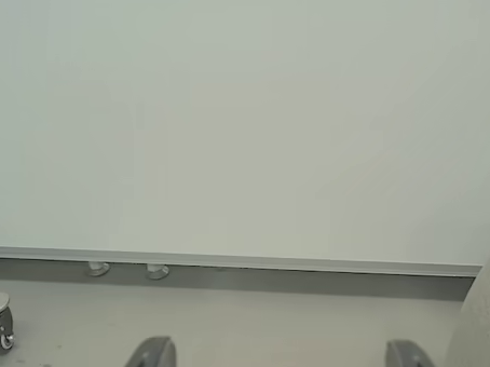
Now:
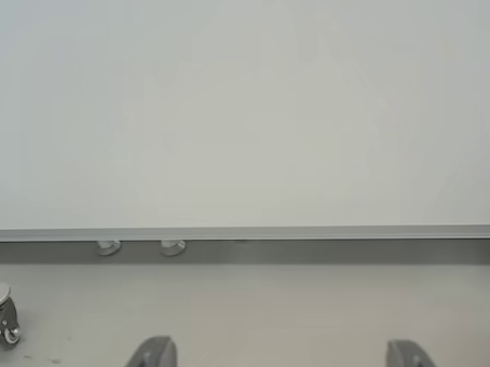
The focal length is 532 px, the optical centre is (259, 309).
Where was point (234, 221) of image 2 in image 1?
[215, 250]
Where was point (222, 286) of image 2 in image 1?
[201, 307]
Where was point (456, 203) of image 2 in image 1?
[405, 243]
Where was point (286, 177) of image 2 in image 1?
[262, 213]
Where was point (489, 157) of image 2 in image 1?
[433, 205]
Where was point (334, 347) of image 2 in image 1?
[298, 362]
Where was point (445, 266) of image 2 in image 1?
[396, 298]
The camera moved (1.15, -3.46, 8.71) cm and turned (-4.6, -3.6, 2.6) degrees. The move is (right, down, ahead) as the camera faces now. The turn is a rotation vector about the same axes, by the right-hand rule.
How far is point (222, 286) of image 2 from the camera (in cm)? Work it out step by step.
Same point in image 1: (201, 307)
Lens distortion: small
With the camera's turn undone = (201, 307) rotated by (4.6, 3.6, -2.6) degrees = (234, 266)
Shift in y = 266 − 286 = -20 px
Pixels from centre = 266 − 309 = -43 px
Depth = (focal length × move down − pixels from centre × move ahead) / shift = (532 × (-3.46) − (-43) × 8.71) / (-20) = (-1840.72 − (-374.53)) / (-20) = -1466.19 / (-20) = 73.3 cm
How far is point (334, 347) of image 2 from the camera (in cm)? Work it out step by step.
Same point in image 1: (298, 362)
Lens distortion: small
With the camera's turn undone = (298, 362) rotated by (4.6, 3.6, -2.6) degrees = (333, 317)
Shift in y = 317 − 347 = -30 px
Pixels from centre = 317 − 309 = 8 px
Depth = (focal length × move down − pixels from centre × move ahead) / shift = (532 × (-3.46) − 8 × 8.71) / (-30) = (-1840.72 − 69.68) / (-30) = -1910.4 / (-30) = 63.7 cm
